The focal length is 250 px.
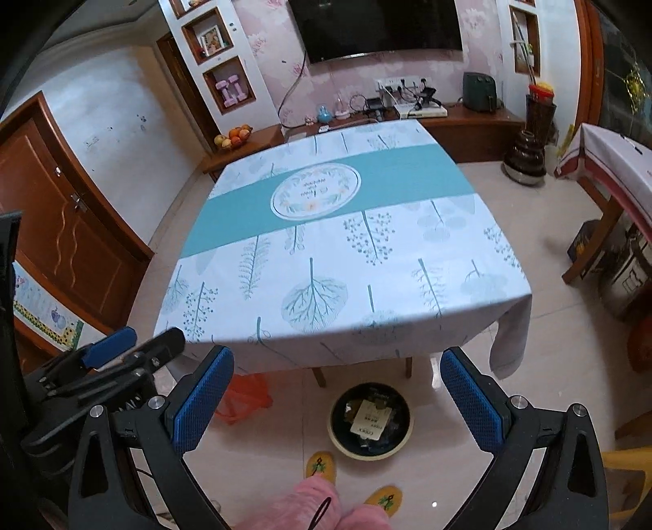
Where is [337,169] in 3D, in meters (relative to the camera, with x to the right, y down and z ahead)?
(0.002, -0.259, 0.553)

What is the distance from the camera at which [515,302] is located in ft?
0.953

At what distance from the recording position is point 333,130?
1.451 m

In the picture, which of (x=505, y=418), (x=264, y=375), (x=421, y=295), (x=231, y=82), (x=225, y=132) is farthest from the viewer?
(x=225, y=132)

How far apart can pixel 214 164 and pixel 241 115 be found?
541 mm

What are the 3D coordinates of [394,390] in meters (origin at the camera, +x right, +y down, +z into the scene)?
(0.173, 0.328, 0.680)

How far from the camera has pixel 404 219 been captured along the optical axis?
0.408 m

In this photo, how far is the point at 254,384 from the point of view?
0.978 meters

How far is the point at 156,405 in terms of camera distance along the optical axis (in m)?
0.061

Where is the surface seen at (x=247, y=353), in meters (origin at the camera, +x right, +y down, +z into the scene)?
(-0.152, 0.126, 0.400)

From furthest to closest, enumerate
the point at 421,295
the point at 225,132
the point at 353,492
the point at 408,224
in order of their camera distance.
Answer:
the point at 225,132
the point at 353,492
the point at 408,224
the point at 421,295

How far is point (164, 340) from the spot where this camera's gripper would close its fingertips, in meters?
0.113

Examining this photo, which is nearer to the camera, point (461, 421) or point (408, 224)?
point (408, 224)

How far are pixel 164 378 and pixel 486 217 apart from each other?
5.451ft

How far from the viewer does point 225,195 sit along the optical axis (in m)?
0.637

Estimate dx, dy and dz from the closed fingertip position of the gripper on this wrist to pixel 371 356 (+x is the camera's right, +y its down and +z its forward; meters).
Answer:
(0.060, 0.096, 0.286)

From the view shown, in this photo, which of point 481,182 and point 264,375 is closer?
point 264,375

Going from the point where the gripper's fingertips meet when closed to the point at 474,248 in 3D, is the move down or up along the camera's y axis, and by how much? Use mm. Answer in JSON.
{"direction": "up", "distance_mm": 84}

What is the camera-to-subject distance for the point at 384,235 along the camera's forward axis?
1.305 feet

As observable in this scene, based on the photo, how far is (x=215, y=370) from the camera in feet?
0.287

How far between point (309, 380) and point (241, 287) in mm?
742

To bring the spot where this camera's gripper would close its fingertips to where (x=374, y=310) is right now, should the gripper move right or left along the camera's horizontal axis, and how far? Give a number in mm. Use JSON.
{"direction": "right", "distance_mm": 50}

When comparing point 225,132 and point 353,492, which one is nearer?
point 353,492

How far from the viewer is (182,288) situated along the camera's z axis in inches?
18.28

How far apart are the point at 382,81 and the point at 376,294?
1.801m

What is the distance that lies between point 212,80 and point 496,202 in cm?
222.8

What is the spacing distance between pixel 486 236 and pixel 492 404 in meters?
0.354
